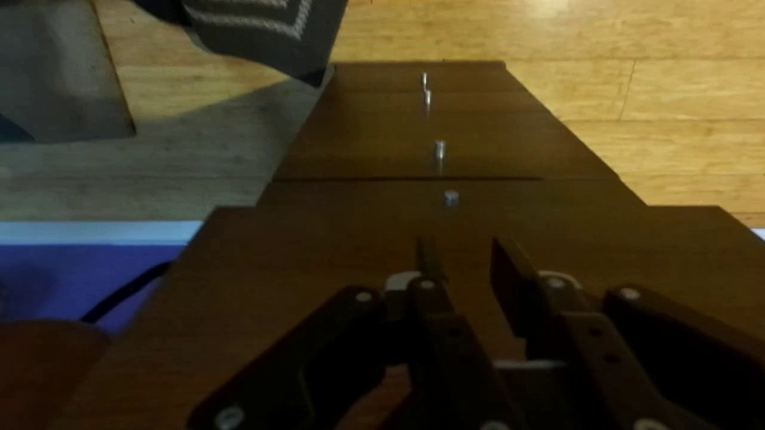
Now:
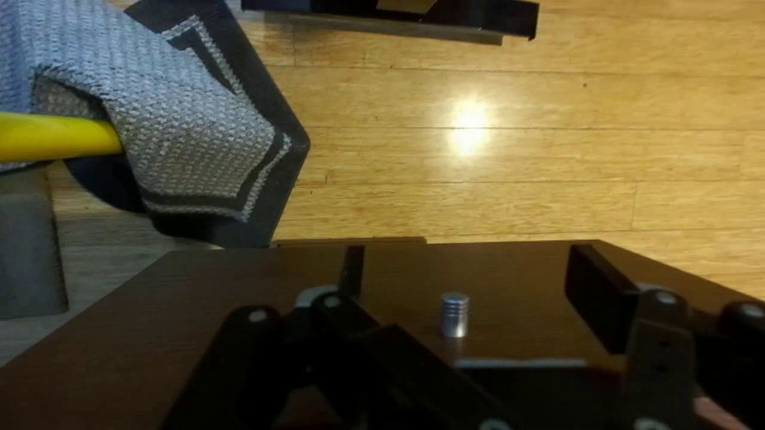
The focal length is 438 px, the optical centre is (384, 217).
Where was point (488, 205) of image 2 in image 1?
[588, 20]
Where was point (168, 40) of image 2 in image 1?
out of view
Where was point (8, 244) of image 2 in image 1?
[66, 62]
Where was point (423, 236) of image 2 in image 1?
[502, 60]
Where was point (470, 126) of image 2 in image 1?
out of view
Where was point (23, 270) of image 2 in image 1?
[86, 90]
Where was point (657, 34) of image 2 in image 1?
out of view
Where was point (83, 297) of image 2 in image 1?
[147, 121]
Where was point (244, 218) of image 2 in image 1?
[297, 35]
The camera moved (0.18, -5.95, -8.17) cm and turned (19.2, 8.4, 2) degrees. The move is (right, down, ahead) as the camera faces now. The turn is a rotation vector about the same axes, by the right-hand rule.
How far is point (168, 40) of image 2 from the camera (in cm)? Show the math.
In image 1: out of view, so can't triangulate
Depth ≈ 96.8 cm
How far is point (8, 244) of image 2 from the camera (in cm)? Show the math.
In image 1: (66, 62)
Lens distortion: small
Corrected for the turn = (66, 62) rotated by (-19.2, -8.4, -2) degrees = (-24, 219)
Disparity in x = -24 - 8 = -32 px
Pixels from centre = -24 - 384 = -408 px
Depth = (focal length × move right - pixels from centre × move ahead) / disparity = (438 × 0.18 - (-408) × (-8.17)) / (-32) = (78.84 - 3333.36) / (-32) = -3254.52 / (-32) = 101.7 cm
